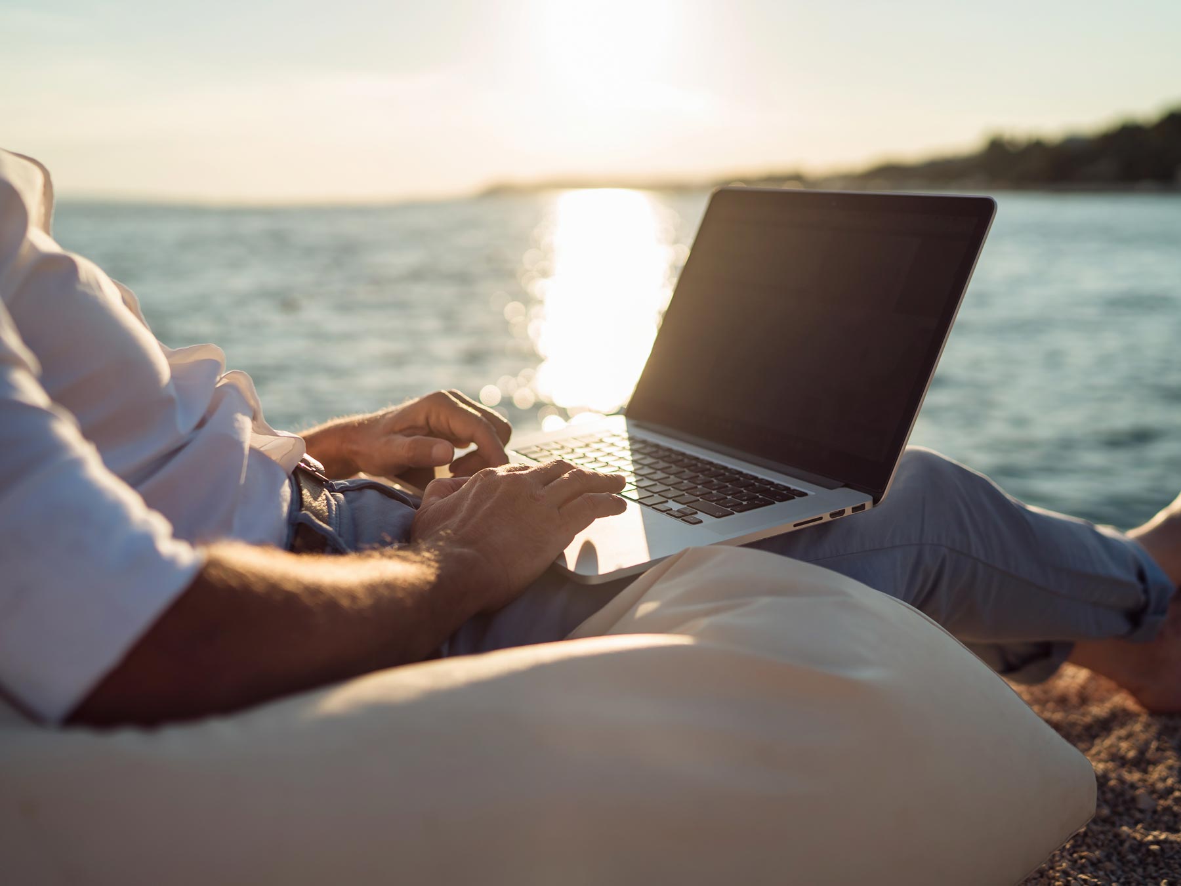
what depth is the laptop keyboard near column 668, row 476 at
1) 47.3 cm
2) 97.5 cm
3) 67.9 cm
2
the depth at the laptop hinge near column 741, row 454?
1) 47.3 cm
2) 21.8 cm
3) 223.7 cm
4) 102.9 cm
4
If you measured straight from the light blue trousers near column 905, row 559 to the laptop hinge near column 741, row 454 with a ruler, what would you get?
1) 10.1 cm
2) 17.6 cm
2
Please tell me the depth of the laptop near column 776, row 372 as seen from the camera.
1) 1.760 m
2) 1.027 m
2
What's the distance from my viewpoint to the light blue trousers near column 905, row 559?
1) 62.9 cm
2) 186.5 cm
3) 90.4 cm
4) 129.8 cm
3
